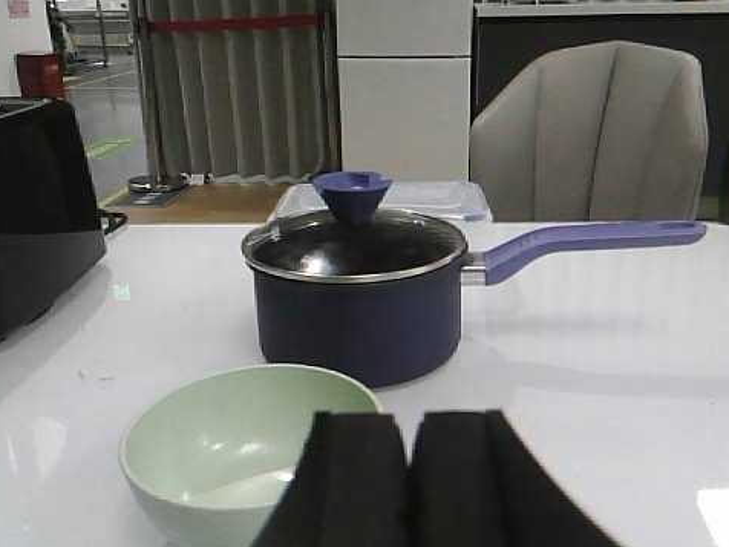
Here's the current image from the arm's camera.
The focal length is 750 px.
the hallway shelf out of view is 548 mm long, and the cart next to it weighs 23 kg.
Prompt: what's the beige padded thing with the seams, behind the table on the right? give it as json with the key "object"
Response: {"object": "chair"}

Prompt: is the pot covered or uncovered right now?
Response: it's covered with a lid.

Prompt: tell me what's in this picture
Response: a robot gripper is reaching over a shiny white table with a pale green bowl and a dark blue saucepan on it, with a beige seat and a curtain in the background.

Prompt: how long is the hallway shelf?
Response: the hallway shelf is 548 mm long.

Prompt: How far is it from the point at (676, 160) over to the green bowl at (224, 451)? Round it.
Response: approx. 48 inches

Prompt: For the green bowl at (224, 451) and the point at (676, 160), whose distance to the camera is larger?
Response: the point at (676, 160)

